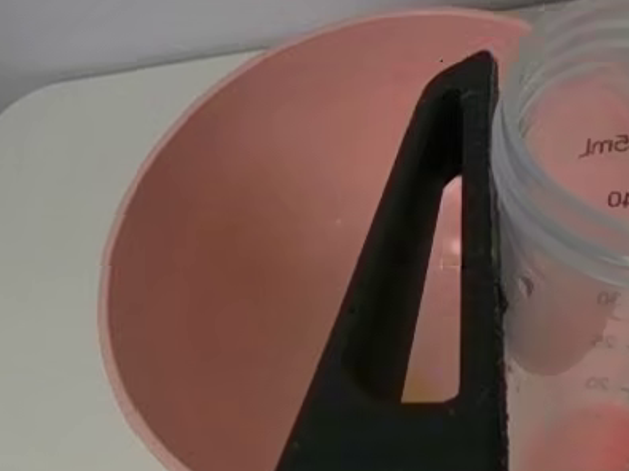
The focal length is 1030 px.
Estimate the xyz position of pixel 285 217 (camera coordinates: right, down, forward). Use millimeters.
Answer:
(-7, -6, 330)

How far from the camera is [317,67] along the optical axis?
31.1cm

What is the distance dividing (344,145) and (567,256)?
234 millimetres

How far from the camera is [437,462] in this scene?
7.6cm

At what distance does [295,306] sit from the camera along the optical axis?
1.082 feet

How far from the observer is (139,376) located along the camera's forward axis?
0.272 m

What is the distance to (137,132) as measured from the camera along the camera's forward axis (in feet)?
1.341

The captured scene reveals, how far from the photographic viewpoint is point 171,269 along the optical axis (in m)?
0.301

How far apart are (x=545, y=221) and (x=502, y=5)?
1.006ft

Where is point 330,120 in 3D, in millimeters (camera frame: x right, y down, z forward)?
(6, -36, 322)

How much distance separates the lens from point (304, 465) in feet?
0.257

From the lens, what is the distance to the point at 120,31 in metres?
0.404

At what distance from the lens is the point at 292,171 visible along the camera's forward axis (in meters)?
0.327

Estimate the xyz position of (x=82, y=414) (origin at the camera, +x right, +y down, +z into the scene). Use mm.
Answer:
(-71, 56, 362)
